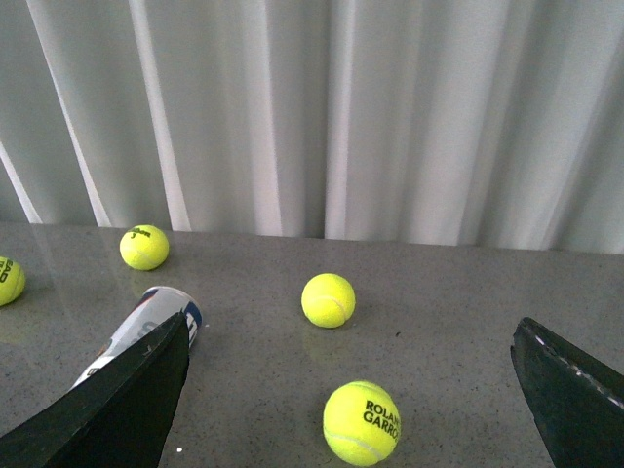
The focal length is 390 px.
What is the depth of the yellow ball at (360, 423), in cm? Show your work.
Real size ≈ 6.6 cm
Endpoints: (324, 423), (400, 423)
Size in the image = 400 − 324 = 76 px
Depth = focal length × real size ÷ size in the image = 390 × 6.6 ÷ 76 = 33.9 cm
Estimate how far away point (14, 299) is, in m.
0.54
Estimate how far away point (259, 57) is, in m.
0.54
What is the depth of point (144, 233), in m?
0.58
